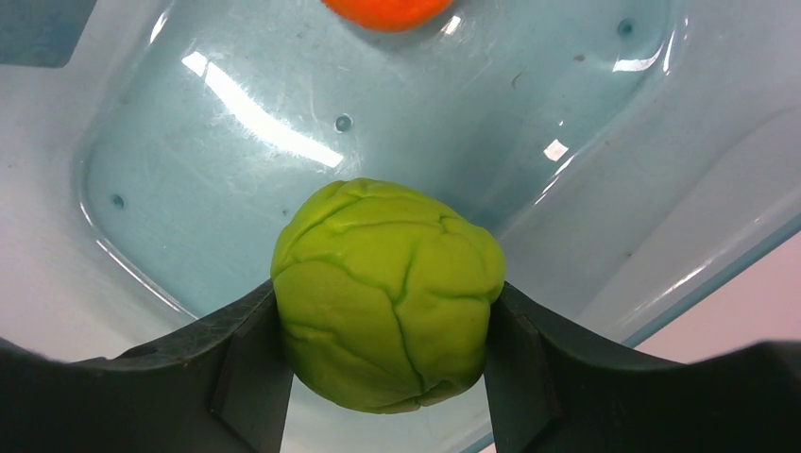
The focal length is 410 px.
Question: Not the length, the width: how wide is the green fruit?
Answer: Approx. 6.0 cm

